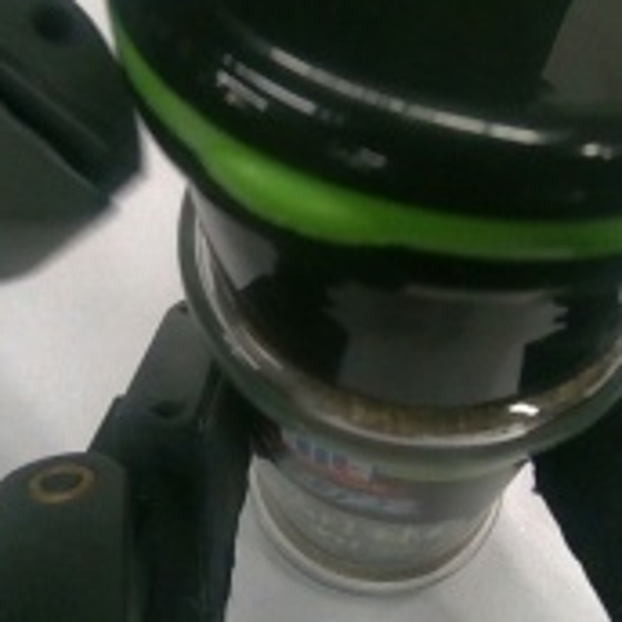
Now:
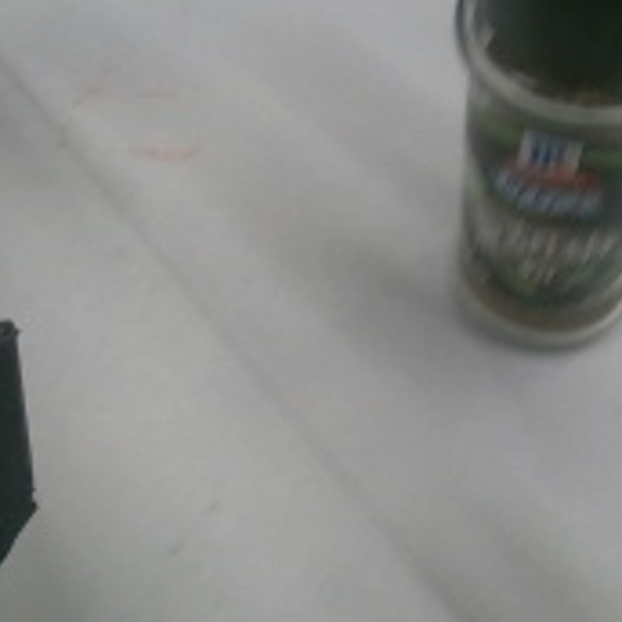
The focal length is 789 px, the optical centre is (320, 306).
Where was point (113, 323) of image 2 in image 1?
out of view
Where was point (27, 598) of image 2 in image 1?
out of view
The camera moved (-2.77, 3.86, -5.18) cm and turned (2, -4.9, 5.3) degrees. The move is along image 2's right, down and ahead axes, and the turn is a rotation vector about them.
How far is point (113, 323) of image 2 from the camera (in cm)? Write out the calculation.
In image 1: out of view, so can't triangulate
Depth ≈ 19.4 cm
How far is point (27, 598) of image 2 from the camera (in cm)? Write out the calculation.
In image 1: out of view, so can't triangulate
Depth ≈ 16.2 cm
